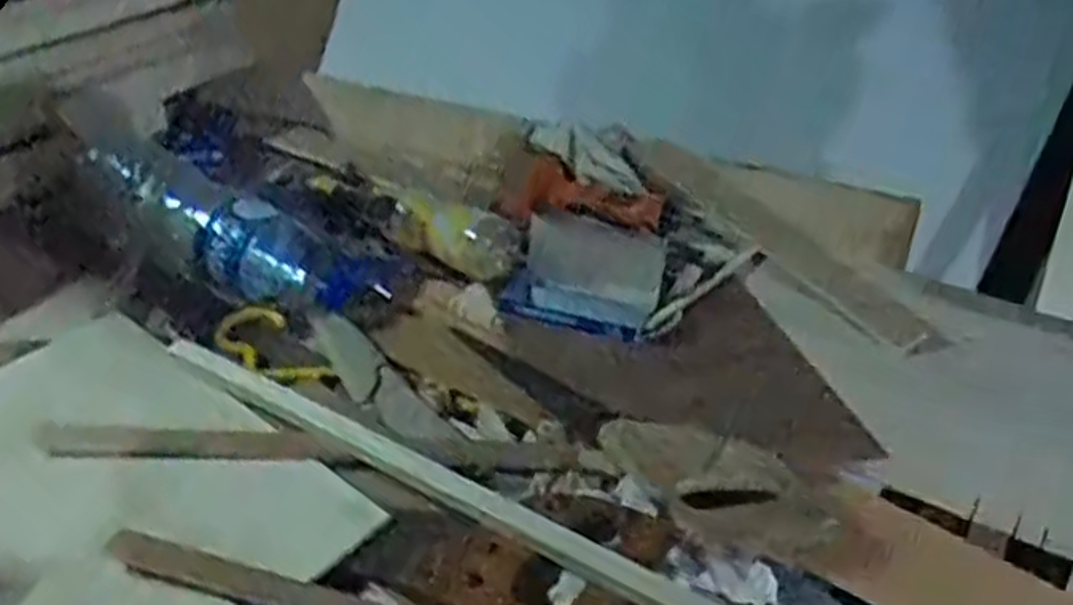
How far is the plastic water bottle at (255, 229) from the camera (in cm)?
93.8
